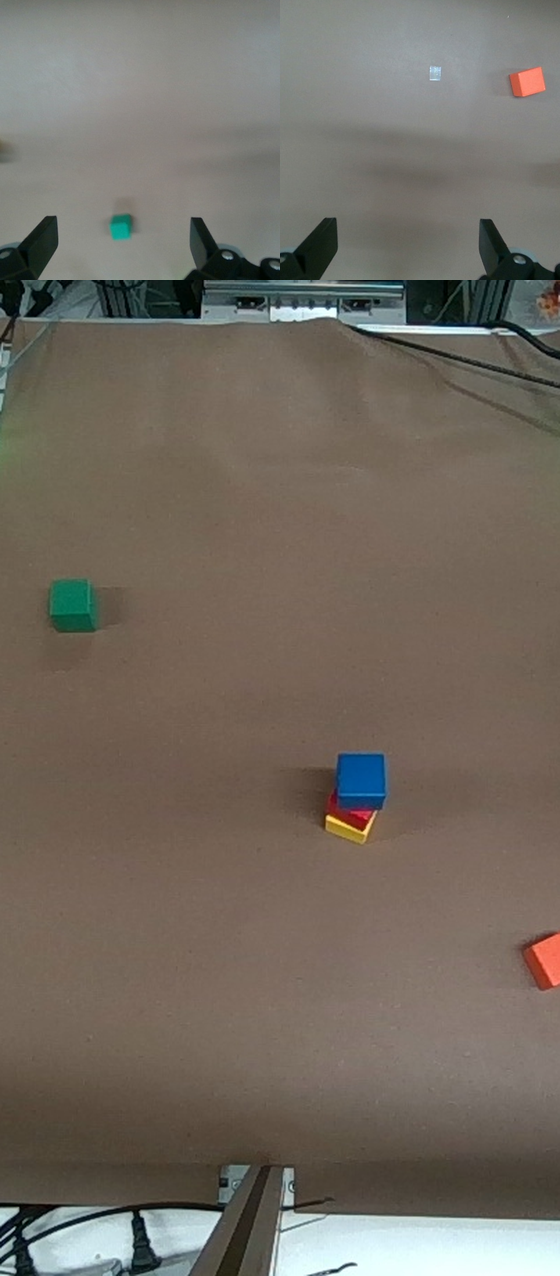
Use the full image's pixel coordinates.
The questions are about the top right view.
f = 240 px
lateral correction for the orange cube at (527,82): right
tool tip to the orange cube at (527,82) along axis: 34.0cm
